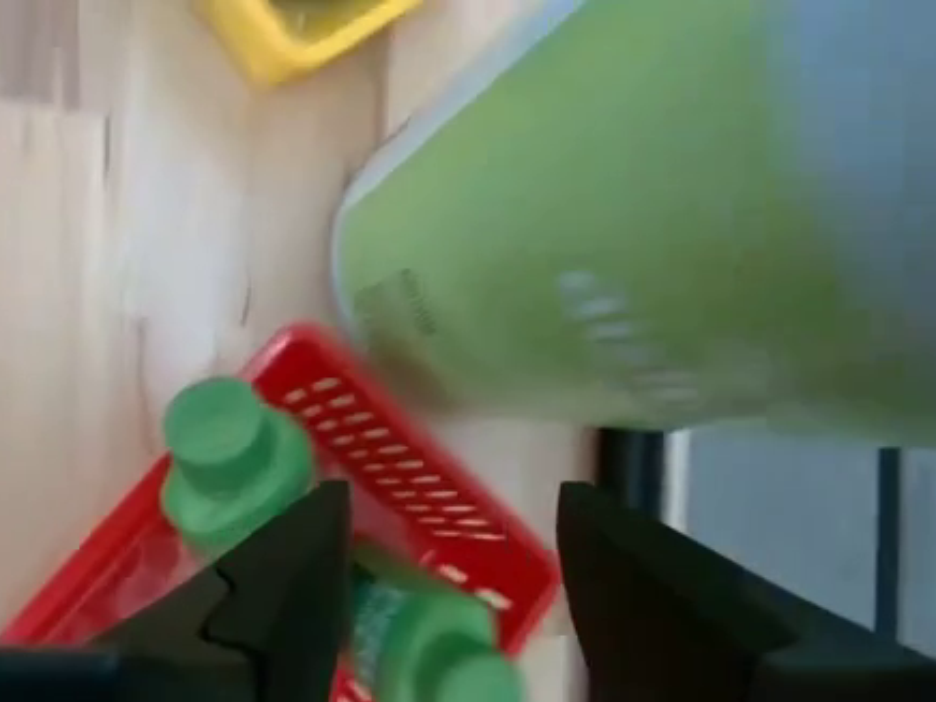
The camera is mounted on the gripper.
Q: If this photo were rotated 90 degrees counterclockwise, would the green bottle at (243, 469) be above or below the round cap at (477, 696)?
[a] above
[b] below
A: b
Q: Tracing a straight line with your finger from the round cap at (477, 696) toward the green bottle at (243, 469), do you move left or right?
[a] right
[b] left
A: b
